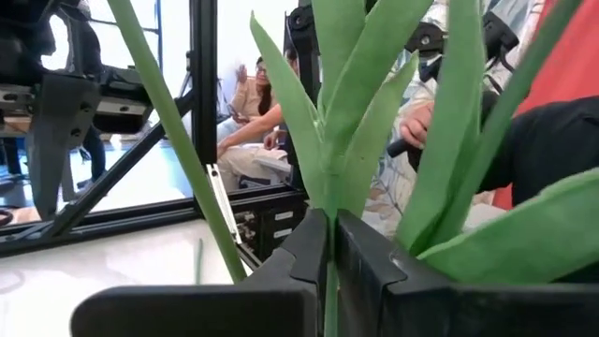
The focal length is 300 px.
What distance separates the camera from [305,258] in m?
0.069

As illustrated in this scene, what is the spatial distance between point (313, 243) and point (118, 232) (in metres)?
0.505

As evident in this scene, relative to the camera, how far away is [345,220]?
9.5 centimetres

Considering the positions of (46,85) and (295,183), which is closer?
(46,85)

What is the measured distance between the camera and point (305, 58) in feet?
2.127

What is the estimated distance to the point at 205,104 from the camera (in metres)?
0.509

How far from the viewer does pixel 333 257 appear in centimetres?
9.8

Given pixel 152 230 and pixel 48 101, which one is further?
pixel 152 230

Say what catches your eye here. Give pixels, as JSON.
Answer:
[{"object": "long leaves", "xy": [360, 111]}]

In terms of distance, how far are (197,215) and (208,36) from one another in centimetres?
31.1

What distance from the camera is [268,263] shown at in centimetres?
6.7

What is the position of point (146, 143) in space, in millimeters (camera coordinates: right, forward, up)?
(-244, 471, 44)

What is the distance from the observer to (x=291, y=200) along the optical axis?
68.5 centimetres

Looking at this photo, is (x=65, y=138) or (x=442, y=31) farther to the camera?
(x=442, y=31)

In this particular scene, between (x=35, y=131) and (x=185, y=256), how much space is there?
0.315 m

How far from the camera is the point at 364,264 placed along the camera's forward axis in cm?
6.9

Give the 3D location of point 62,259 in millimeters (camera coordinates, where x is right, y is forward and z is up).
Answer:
(-325, 405, -119)

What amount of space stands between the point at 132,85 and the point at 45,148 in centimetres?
6.7
